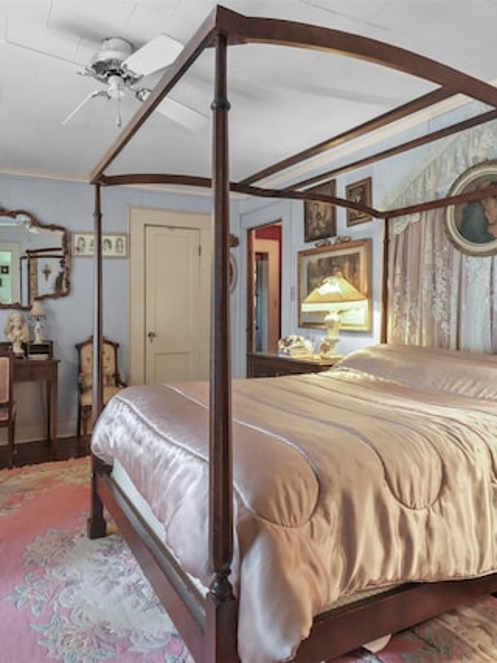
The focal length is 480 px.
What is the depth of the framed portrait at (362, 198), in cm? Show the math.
Edges: (358, 180), (358, 225)
Actual size ≈ 34.8 cm
Size in the image = 225 - 180 = 45 px
Depth = focal length * actual size / size in the image = 480 * 34.8 / 45 = 371.2 cm
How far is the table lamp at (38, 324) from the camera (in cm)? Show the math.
Edges: (36, 299), (41, 342)
Actual size ≈ 39.6 cm
Size in the image = sqrt((41 - 36)^2 + (342 - 299)^2) = 43 px
Depth = focal length * actual size / size in the image = 480 * 39.6 / 43 = 442.0 cm
